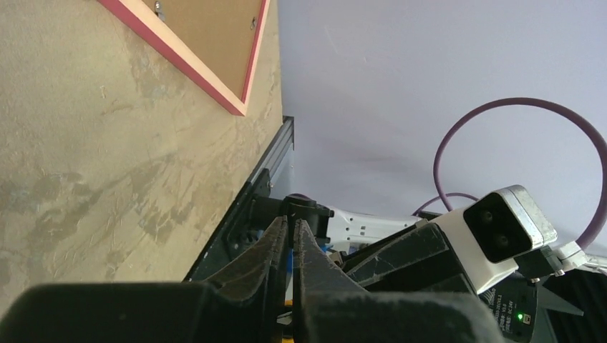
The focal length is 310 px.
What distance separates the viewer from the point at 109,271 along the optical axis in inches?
10.49

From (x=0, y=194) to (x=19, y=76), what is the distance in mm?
69

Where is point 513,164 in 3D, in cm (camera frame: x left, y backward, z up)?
(-48.3, -71.7, 2.2)

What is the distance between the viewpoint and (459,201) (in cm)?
81.7

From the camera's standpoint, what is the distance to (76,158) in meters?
0.22

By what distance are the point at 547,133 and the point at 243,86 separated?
2.123 feet

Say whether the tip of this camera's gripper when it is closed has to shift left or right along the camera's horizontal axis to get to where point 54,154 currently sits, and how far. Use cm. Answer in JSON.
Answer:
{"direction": "left", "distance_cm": 16.2}

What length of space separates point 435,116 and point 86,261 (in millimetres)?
678

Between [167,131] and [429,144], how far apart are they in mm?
608

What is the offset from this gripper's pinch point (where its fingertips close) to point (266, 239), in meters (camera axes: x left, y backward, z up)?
(0.007, 0.036, 0.000)

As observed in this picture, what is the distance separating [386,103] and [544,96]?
0.31 m

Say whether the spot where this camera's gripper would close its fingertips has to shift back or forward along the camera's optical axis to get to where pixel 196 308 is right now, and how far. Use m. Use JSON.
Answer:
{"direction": "back", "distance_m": 0.114}

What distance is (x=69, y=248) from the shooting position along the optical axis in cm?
22.5

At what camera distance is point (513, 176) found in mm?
733

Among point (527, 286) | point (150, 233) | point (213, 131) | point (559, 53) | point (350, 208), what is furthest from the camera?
point (350, 208)

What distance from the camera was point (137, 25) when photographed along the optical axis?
0.24m

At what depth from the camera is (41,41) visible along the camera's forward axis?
0.609 ft

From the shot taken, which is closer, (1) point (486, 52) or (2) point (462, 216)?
(2) point (462, 216)

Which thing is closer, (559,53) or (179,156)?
(179,156)

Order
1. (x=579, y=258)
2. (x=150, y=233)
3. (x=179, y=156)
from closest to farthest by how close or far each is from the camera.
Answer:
(x=579, y=258) → (x=150, y=233) → (x=179, y=156)

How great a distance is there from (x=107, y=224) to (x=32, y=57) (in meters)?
0.13

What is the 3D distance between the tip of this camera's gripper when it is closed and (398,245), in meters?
0.10

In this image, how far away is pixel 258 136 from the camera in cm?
56.9

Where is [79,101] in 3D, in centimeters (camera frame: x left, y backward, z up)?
(16.2, -21.5, 5.2)

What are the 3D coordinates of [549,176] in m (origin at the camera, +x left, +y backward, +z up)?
(-0.565, -0.712, -0.006)

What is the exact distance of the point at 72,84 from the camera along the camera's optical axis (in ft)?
0.68

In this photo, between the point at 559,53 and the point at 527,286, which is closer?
the point at 527,286
